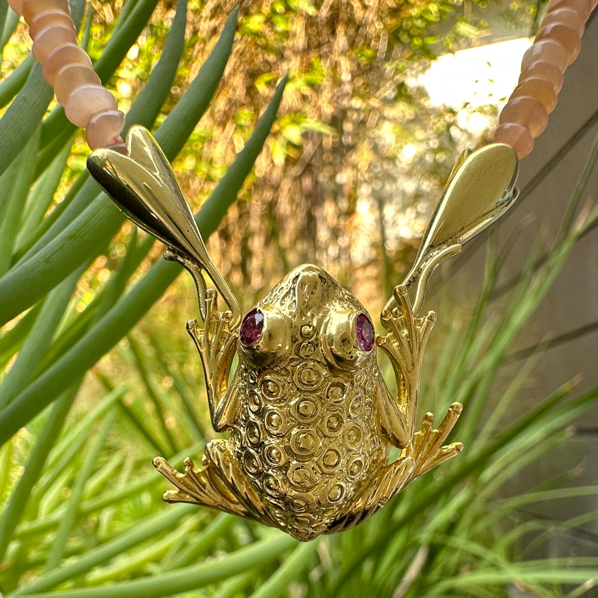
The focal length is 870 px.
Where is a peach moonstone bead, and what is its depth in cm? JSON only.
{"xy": [88, 103], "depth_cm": 12.4}
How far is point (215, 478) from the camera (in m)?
0.123
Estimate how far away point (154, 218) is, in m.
0.117
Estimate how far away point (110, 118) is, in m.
0.124
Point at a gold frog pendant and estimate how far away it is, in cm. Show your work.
Location: (308, 359)
Opposite edges: (144, 129), (335, 530)
Apparent span = √((335 - 144)² + (530 - 129)²) = 444 px
Real span ≈ 6.1 cm
Depth = focal length · real span / apparent span = 870 · 6.1 / 444 = 12.0 cm
